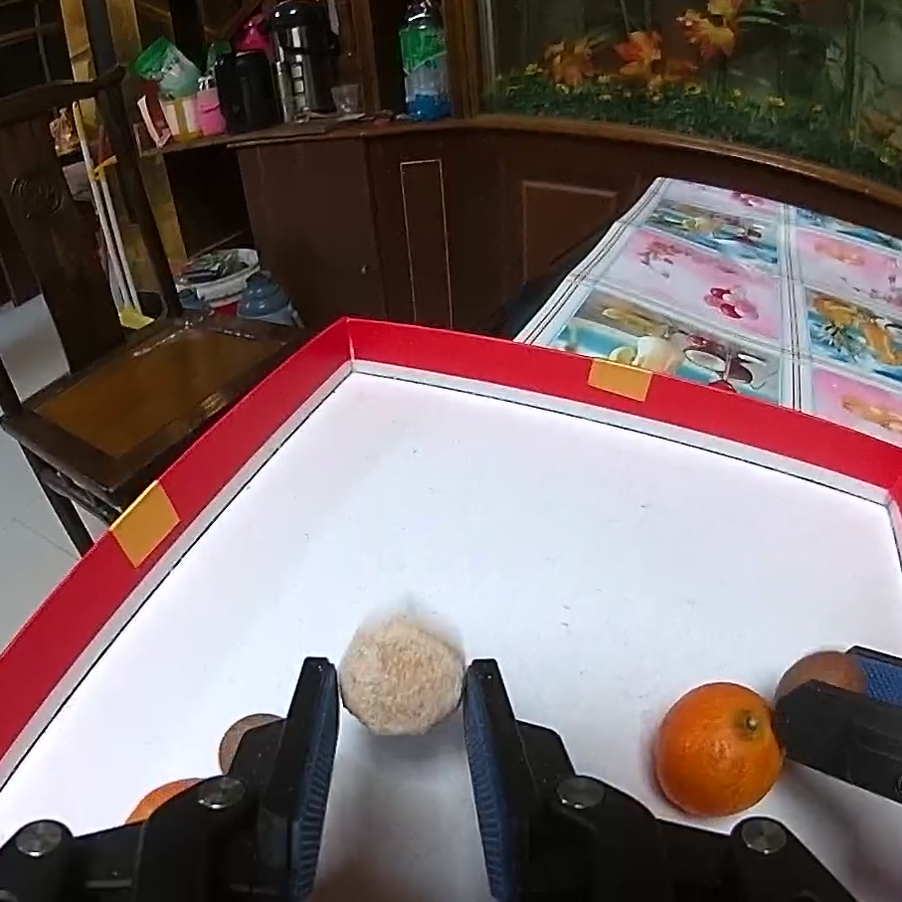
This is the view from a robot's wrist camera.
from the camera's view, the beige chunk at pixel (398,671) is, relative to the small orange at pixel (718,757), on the left.
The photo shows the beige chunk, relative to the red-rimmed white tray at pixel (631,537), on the left.
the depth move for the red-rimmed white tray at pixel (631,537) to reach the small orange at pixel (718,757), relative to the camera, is closer
